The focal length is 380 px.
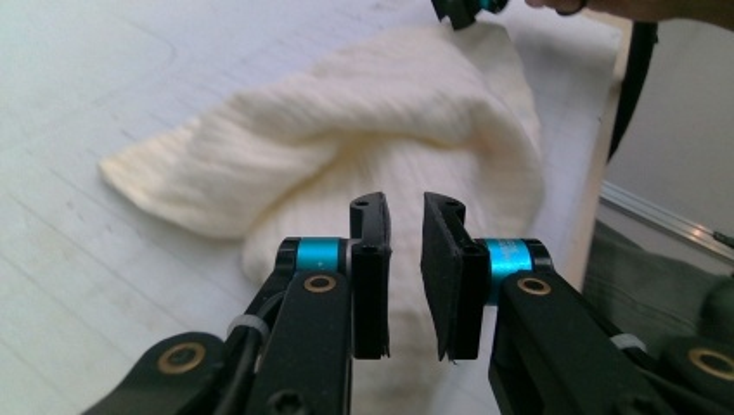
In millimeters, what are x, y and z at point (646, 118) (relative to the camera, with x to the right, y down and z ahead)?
(765, -238, 1012)

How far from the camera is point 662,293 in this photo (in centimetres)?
27.2

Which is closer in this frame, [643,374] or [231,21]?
[643,374]

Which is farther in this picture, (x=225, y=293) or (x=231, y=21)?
(x=231, y=21)

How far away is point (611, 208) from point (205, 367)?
1.381 metres

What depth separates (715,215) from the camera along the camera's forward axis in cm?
109.2

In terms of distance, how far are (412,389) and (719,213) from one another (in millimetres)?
1381

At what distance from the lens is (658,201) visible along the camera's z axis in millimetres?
1145

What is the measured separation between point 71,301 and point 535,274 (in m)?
0.168

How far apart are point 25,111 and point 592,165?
13.61 inches

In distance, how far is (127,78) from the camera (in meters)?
0.240

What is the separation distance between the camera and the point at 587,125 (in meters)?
0.276

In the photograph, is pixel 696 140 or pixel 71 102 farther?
pixel 696 140

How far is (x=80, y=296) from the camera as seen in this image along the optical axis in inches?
5.83

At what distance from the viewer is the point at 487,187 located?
0.624 ft

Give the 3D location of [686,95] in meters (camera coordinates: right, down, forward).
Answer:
(0.802, -0.275, 0.929)

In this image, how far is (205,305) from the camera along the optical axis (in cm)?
15.3
